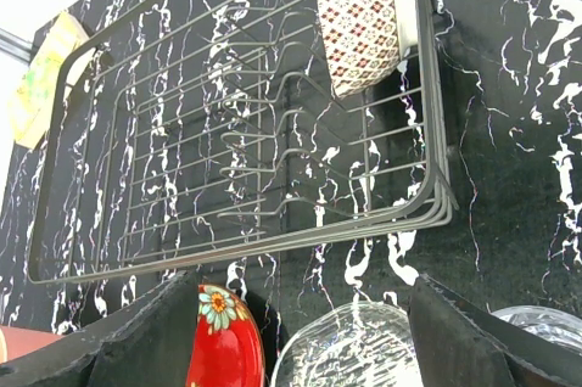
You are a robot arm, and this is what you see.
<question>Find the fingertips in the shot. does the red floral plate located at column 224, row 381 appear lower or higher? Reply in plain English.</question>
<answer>In the shot, the red floral plate located at column 224, row 381 appears lower than the fingertips.</answer>
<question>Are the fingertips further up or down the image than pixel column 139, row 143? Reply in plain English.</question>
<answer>The fingertips are further down in the image.</answer>
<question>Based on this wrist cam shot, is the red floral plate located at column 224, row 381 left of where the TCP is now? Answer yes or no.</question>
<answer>Yes.</answer>
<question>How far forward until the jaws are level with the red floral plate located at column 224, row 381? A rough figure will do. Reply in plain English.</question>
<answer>Along where the gripper points, the separation between its tips and the red floral plate located at column 224, row 381 is 0.08 metres.</answer>
